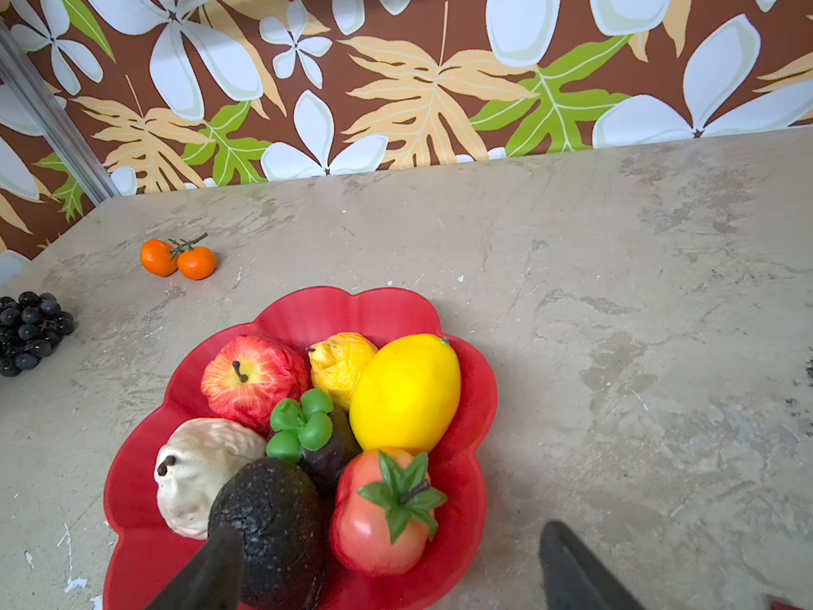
### How far forward of the tool tip is the fruit bowl @ (310, 313), along the tool axis in centimetres? A rough figure will do. Answer in JSON.
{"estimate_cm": 25}

### Left/right offset of the fruit bowl @ (310, 313) with respect to the end effector in centimetres? A rough figure will do. Answer in JSON. Use signs: + is right.
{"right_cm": -6}

